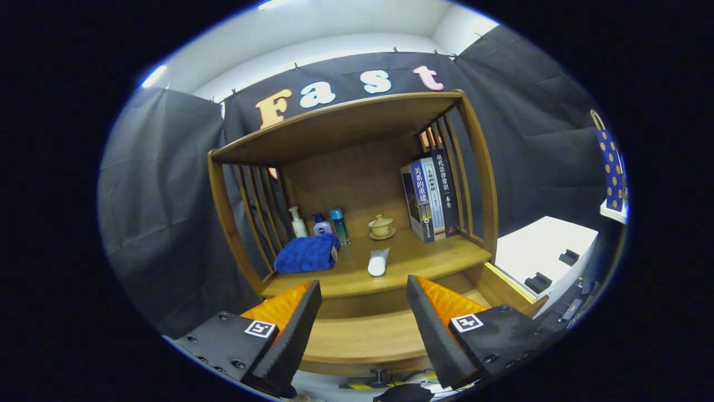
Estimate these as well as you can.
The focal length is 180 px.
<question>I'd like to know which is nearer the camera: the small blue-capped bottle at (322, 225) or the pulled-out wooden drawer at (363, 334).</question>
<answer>pulled-out wooden drawer</answer>
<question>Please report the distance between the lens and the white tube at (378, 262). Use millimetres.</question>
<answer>375</answer>
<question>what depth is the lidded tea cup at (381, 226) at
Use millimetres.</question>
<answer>570</answer>
